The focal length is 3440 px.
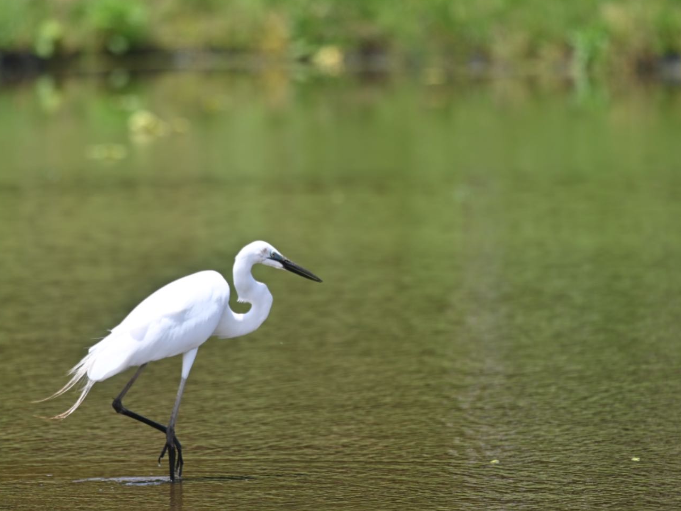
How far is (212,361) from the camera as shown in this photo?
44.1 feet

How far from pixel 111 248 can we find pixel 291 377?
5.90 m

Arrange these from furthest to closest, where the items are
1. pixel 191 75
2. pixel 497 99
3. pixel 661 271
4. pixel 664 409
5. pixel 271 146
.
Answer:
pixel 191 75, pixel 497 99, pixel 271 146, pixel 661 271, pixel 664 409

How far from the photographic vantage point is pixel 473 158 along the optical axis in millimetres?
25991

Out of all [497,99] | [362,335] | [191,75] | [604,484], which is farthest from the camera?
[191,75]

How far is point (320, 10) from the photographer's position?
49.4 m

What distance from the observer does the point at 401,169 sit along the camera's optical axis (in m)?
24.9

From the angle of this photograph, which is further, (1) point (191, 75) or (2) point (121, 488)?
(1) point (191, 75)

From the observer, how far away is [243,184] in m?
23.4

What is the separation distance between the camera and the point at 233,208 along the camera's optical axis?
21199 millimetres

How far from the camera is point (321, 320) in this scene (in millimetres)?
14555

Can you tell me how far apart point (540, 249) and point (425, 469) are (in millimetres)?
7822

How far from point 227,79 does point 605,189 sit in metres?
23.4

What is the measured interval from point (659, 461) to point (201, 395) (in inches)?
101

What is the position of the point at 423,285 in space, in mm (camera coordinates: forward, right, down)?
(16112, 387, 138)

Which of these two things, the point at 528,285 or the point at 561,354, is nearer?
the point at 561,354

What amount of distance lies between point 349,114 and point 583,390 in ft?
72.5

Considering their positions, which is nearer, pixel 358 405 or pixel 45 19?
pixel 358 405

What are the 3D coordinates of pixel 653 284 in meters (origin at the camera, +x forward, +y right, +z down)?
(15.79, 1.43, 0.13)

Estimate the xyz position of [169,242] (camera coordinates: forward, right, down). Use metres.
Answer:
(18.54, -0.92, -0.07)

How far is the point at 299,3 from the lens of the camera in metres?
49.7

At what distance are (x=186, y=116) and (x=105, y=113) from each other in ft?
4.33

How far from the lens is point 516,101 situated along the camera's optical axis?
116 feet
